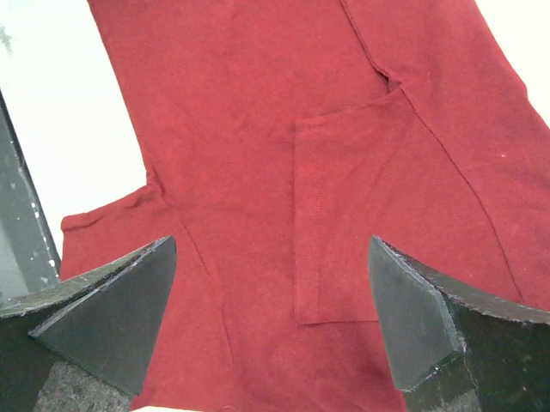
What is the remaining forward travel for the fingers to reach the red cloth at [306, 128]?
about 0.176 metres
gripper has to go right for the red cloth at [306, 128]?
yes
